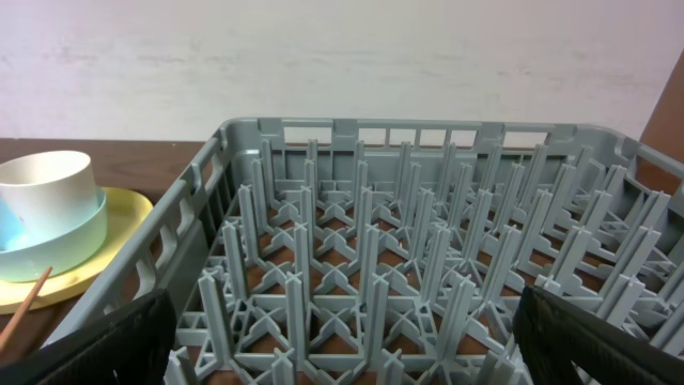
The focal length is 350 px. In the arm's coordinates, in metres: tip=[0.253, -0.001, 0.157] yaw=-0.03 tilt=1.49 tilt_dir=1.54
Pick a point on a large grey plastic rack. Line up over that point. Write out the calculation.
Large grey plastic rack: at (468, 234)
Where the gripper would land: below the image
Gap right in the image ≈ 0.123 m
Gap up in the image ≈ 0.208 m
Image right, in the arm's axes = (cos(yaw), sin(yaw)) = (cos(-0.03), sin(-0.03)) = (1.000, -0.030)
Image up, in the arm's axes = (-sin(yaw), cos(yaw)) = (0.030, 1.000)
Move = gap right × image right + gap up × image up = 0.123 × (1.000, -0.030) + 0.208 × (0.030, 1.000) = (0.129, 0.204) m
Target = tip + move = (0.253, -0.001) + (0.129, 0.204) = (0.382, 0.203) m
Distance to move = √(0.129² + 0.204²) = 0.241 m
Lined up before moving (within 0.02 m)? 0.241 ≥ 0.02, so no
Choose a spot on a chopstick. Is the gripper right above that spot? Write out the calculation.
Chopstick: at (25, 306)
Where the gripper would land: below the image
Gap right in the image ≈ -0.242 m
Gap up in the image ≈ 0.118 m
Image right, in the arm's axes = (cos(yaw), sin(yaw)) = (cos(-0.03), sin(-0.03)) = (1.000, -0.030)
Image up, in the arm's axes = (-sin(yaw), cos(yaw)) = (0.030, 1.000)
Move = gap right × image right + gap up × image up = -0.242 × (1.000, -0.030) + 0.118 × (0.030, 1.000) = (-0.238, 0.125) m
Target = tip + move = (0.253, -0.001) + (-0.238, 0.125) = (0.015, 0.124) m
Distance to move = √((-0.238)² + 0.125²) = 0.269 m
Lined up (within 0.02 m)? 0.269 ≥ 0.02, so no
